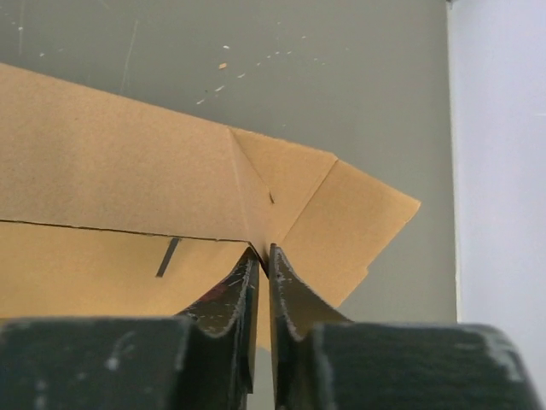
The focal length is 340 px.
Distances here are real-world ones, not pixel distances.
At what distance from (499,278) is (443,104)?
237 mm

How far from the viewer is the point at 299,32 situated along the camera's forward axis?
0.347 m

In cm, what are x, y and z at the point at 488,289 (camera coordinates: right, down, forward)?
(27.9, 10.6, 42.8)

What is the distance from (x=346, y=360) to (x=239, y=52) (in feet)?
1.068

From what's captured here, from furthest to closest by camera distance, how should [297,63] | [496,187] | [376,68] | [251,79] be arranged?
[496,187] > [376,68] > [297,63] > [251,79]

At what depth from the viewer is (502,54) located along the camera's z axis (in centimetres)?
45.2

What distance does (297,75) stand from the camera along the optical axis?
0.340 m

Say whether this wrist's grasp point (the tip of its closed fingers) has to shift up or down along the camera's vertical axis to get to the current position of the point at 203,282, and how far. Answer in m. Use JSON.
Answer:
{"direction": "down", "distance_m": 0.038}

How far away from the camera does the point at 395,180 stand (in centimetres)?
38.8

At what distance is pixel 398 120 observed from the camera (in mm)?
402

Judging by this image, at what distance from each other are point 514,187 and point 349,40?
10.90 inches

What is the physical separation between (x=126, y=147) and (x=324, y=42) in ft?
0.920

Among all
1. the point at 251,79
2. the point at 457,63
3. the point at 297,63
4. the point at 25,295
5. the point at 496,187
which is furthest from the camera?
the point at 457,63

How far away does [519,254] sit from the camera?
40.6 cm

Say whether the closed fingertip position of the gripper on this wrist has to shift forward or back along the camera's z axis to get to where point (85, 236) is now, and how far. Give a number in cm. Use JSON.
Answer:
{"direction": "forward", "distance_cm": 8.0}

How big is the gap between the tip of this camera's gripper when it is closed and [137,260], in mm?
135

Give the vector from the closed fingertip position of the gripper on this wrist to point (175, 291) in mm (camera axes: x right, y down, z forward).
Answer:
(-71, 44, 107)

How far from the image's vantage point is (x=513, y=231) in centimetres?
41.5

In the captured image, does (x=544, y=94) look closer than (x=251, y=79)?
No

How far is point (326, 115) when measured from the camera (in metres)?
0.351

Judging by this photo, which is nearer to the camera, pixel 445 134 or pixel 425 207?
pixel 425 207

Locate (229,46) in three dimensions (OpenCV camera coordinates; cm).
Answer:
(-4.0, -15.0, 30.9)

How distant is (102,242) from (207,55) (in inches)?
7.22

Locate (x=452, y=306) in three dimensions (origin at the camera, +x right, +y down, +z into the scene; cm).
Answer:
(22.3, 12.2, 41.1)

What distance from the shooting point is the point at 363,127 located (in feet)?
1.227

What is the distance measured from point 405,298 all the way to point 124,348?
0.392 meters

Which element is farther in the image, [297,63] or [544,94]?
[544,94]
